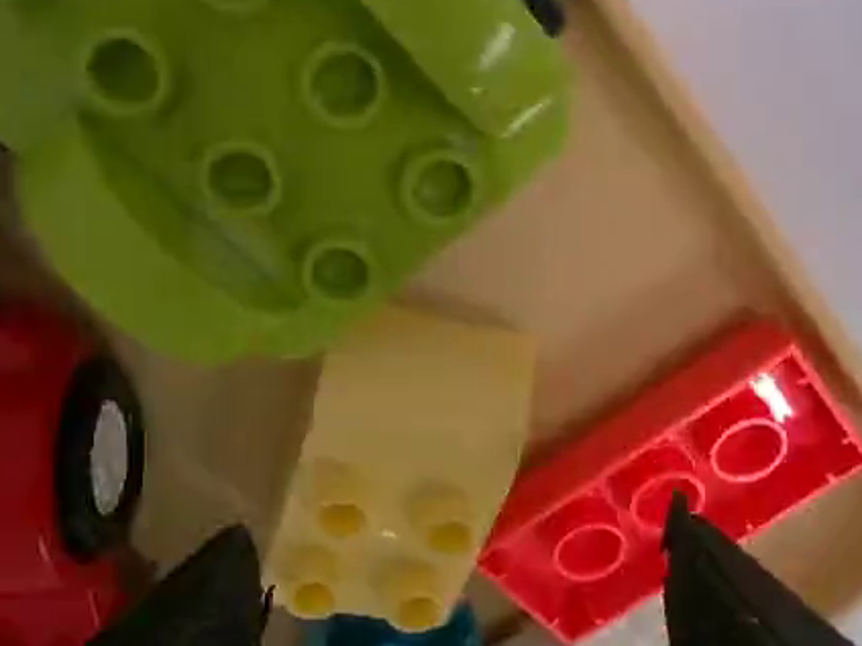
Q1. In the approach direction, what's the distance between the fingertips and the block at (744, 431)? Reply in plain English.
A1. The fingertips would come level with the block at (744, 431) after a forward move of 37 mm.

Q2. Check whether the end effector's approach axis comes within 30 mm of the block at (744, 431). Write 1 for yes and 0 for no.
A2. 0

